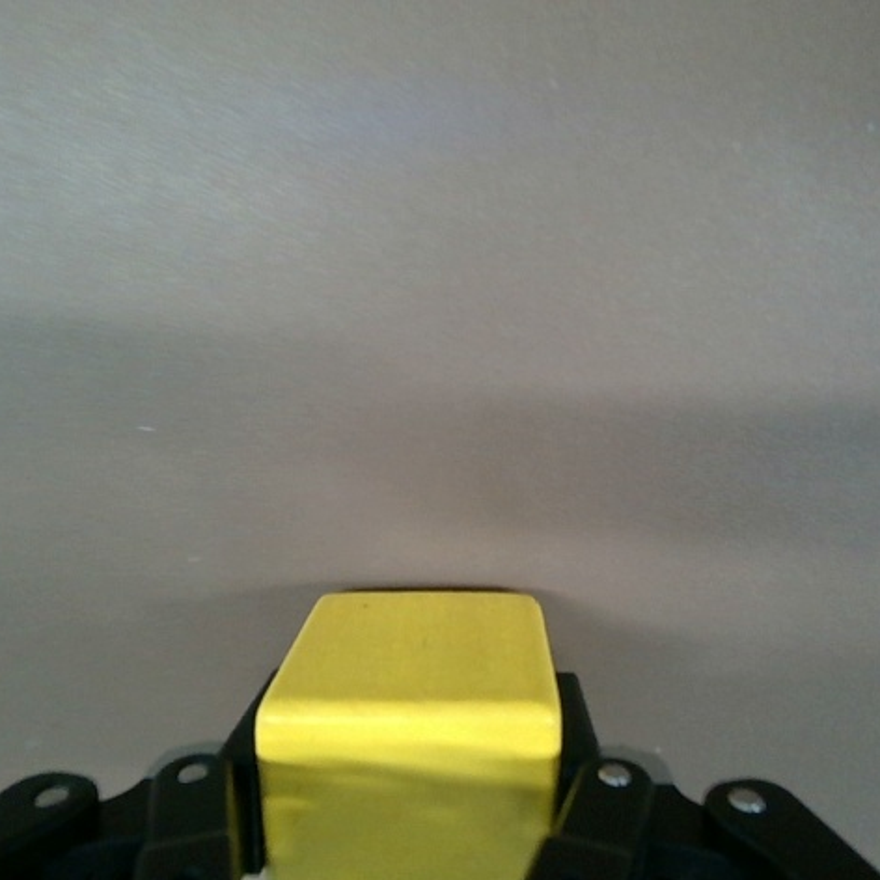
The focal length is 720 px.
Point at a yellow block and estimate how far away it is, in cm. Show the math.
Pixel: (407, 718)
Endpoints: (256, 742), (558, 742)
Apparent size = 558 - 256 = 302 px
True size: about 4.9 cm
Distance = focal length * true size / apparent size = 720 * 4.9 / 302 = 11.7 cm
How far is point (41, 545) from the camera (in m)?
0.167
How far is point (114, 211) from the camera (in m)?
0.151
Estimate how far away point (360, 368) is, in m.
0.157
